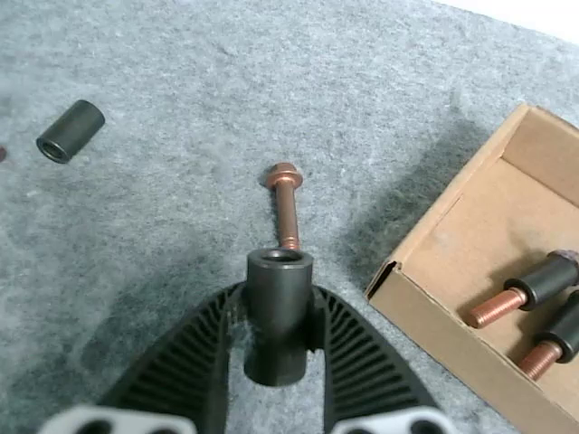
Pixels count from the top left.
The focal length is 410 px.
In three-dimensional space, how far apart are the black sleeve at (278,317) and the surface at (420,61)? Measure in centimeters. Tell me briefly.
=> Going straight from the black sleeve at (278,317) to the surface at (420,61) covers 27.0 cm.
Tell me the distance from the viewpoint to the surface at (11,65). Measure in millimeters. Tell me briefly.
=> Along the camera's viewing axis, the surface at (11,65) is 245 mm out.
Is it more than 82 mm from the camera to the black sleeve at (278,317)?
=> yes
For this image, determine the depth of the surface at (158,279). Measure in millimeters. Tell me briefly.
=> The surface at (158,279) sits 184 mm from the camera.
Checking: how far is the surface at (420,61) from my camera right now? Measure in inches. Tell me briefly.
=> The estimated depth of the surface at (420,61) from the camera is 12.5 in.
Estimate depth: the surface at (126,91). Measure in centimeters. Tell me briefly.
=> Looking through the camera, the surface at (126,91) is about 24.9 cm away.
